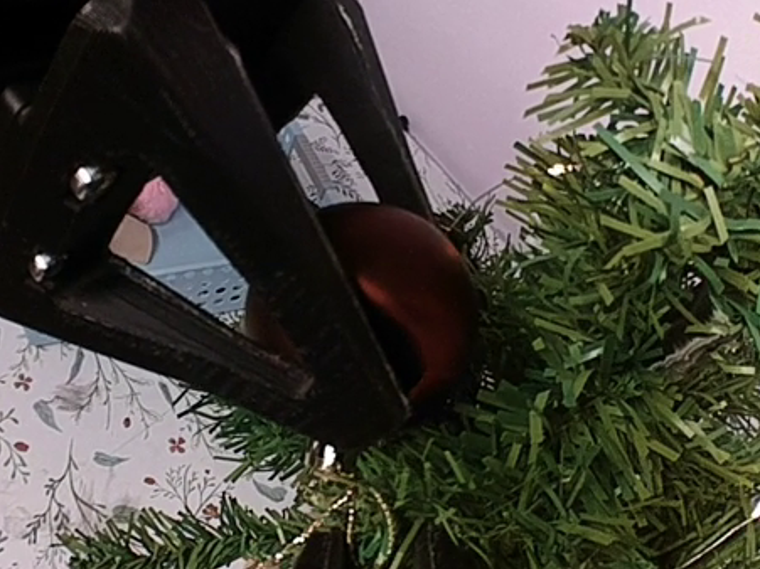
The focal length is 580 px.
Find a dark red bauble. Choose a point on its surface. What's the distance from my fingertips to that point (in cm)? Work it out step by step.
Where the fingertips would meet: at (377, 553), depth ≈ 9.3 cm
Dark red bauble: at (406, 270), depth ≈ 10.1 cm
Forward = object depth - fingertip depth = 10.1 - 9.3 = 0.8 cm
Right of the fingertips ≈ 0.5 cm
Down from the fingertips ≈ -5.1 cm
Total distance = √(forward² + right² + down²) = √(0.8² + 0.5² + (-5.1)²) = 5.2 cm
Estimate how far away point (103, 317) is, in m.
0.090
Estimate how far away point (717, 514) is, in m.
0.106
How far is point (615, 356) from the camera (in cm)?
10.4
